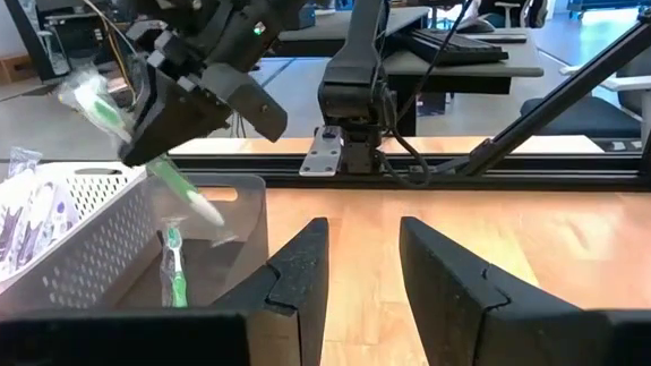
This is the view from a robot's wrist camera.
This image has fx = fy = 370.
(1) gripper-frame offset to the green handle at pixel (180, 282)? Reply in plain English.
Solution: 14.6 centimetres left, 15.9 centimetres down and 18.0 centimetres forward in the hand's frame.
(2) what is distance of the white basket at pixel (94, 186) to the camera
Reply in plain English.
Solution: Looks like 42.6 centimetres.
(3) How far to the side of the end effector does the white basket lie? Reply in plain English.
Solution: Approximately 28.5 centimetres left.
